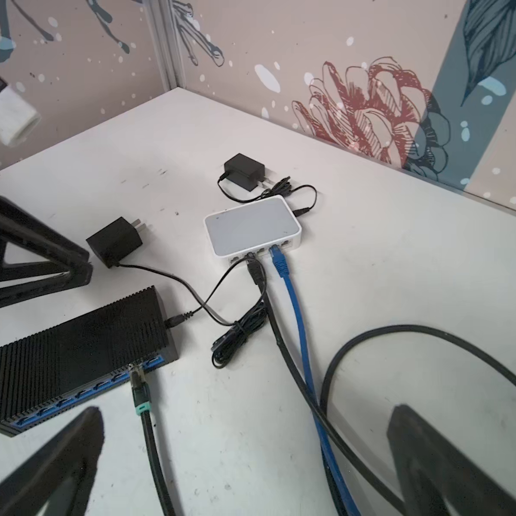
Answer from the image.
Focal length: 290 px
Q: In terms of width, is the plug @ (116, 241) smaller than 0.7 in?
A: No
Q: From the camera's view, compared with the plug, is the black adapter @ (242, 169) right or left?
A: Right
